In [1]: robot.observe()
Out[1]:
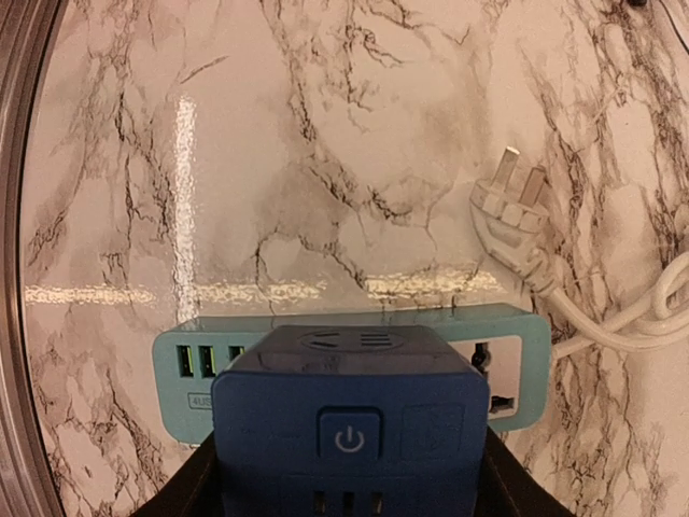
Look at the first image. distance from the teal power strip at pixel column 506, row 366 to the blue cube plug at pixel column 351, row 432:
8.9 centimeters.
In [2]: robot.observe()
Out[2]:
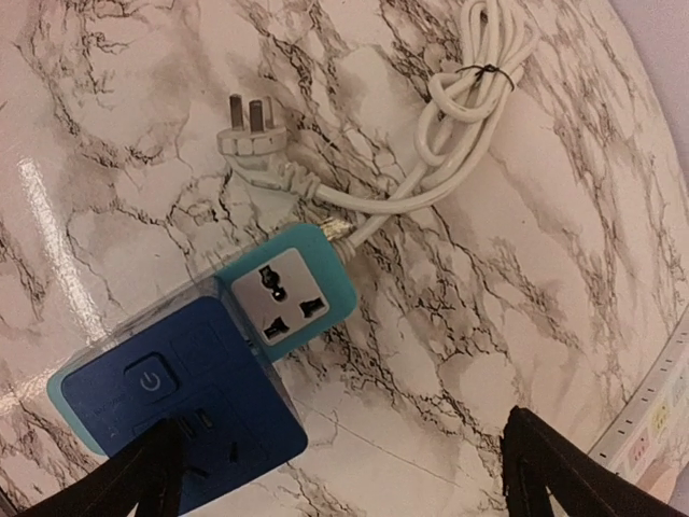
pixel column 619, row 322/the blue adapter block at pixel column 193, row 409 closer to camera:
The blue adapter block at pixel column 193, row 409.
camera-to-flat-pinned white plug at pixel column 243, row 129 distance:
17.0 centimeters.
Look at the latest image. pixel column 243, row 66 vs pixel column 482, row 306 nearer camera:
Pixel column 243, row 66.
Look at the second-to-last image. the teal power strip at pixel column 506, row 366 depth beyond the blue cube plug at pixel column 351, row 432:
6.2 centimeters.
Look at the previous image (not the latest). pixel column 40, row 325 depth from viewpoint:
16.6 centimeters.
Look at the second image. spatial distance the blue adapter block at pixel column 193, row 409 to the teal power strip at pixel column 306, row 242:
9.1 centimeters.
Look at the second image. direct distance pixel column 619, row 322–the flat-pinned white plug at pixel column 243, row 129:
32.8 centimeters.
